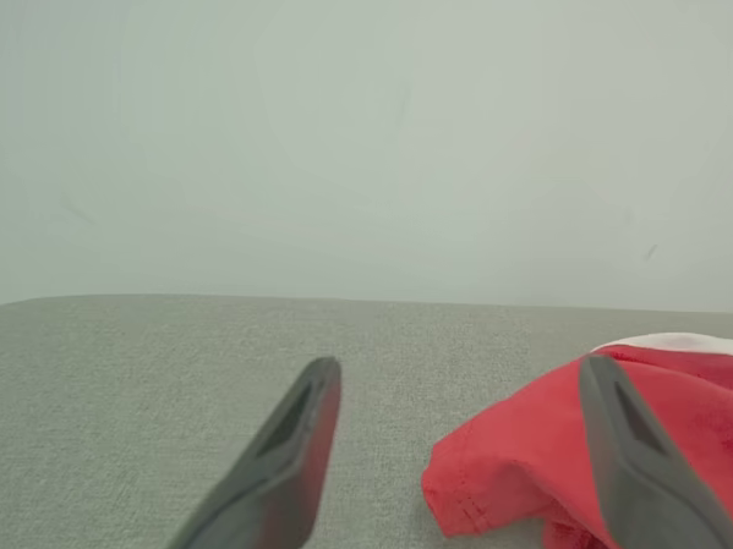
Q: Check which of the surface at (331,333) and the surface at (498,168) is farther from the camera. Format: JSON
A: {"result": "surface at (498,168)"}
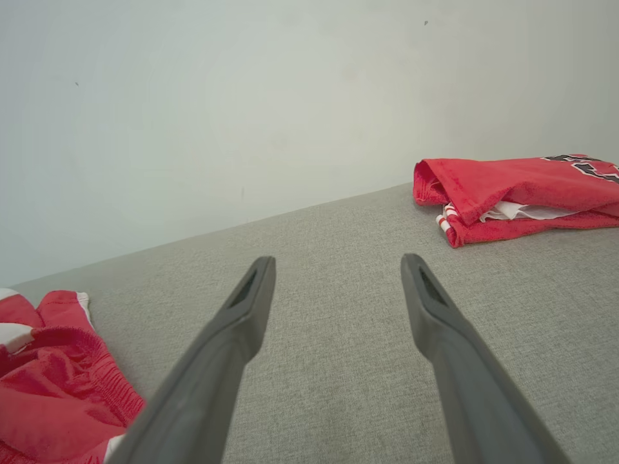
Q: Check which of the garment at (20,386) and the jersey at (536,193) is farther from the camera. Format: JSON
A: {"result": "jersey"}
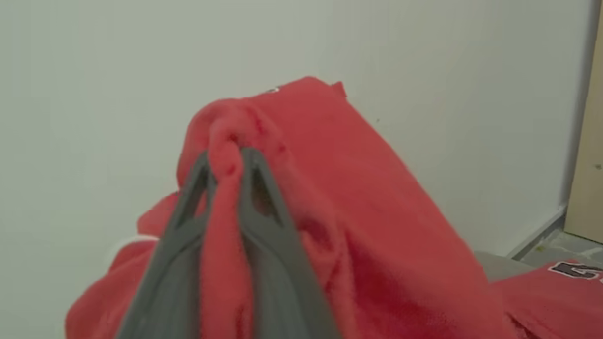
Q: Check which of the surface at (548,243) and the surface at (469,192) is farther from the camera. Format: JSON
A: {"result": "surface at (548,243)"}
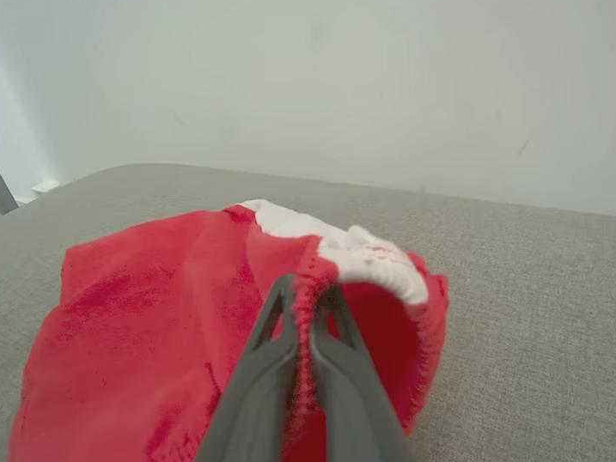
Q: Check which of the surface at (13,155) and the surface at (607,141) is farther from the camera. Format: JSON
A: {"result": "surface at (13,155)"}
